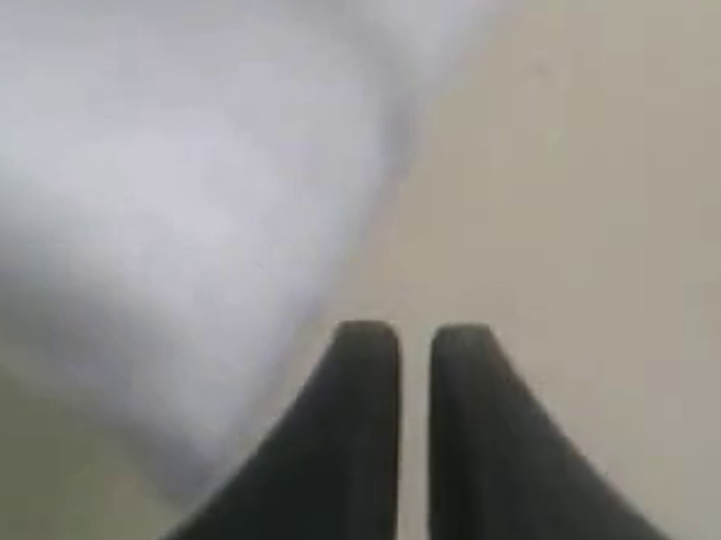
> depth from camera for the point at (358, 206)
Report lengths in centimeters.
16.6 cm
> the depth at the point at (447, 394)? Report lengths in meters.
0.102 m
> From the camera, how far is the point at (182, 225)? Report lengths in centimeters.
14.9 cm
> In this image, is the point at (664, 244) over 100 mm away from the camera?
yes
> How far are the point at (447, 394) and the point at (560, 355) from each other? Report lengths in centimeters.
8.4 cm
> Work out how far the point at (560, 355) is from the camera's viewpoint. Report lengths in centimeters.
18.3 cm
